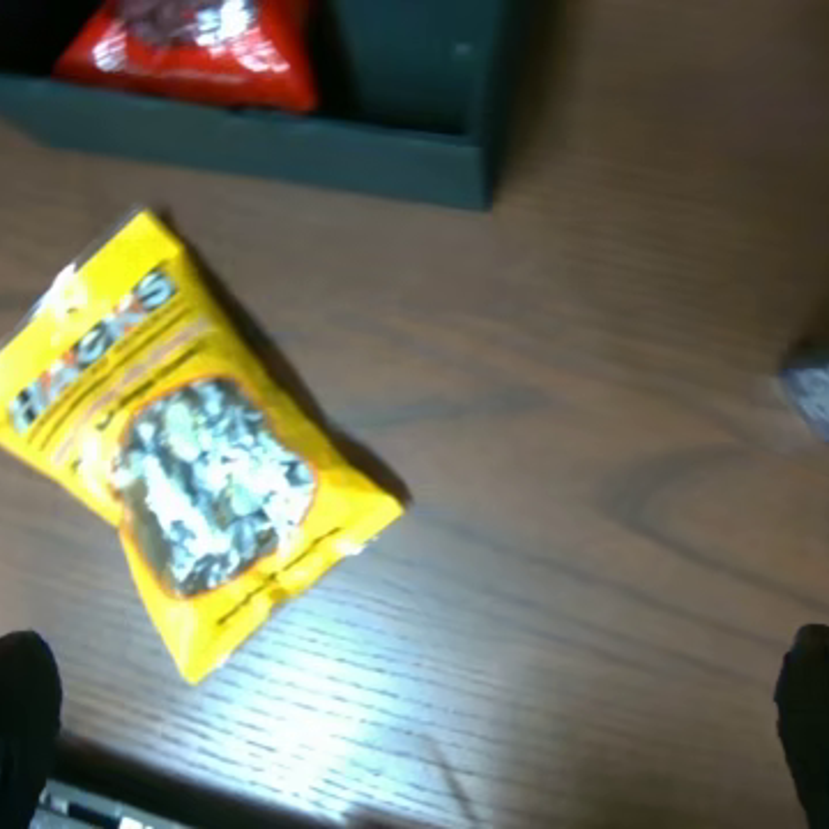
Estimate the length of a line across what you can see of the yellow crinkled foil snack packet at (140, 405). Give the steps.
Physical span ~ 16.6 cm
Edges: (47, 292), (296, 594)
Span in pixels = sqrt((296 - 47)**2 + (594 - 292)**2) = 391 px
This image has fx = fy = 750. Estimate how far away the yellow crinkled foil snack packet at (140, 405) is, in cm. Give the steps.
Depth = focal length * physical span / span in pixels = 750 * 16.6 / 391 = 31.8 cm
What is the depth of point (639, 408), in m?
0.303
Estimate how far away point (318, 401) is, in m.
0.319
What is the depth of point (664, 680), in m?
0.300
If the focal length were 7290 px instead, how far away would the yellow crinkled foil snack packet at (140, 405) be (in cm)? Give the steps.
Depth = focal length * physical span / span in pixels = 7290 * 16.6 / 391 = 309.5 cm
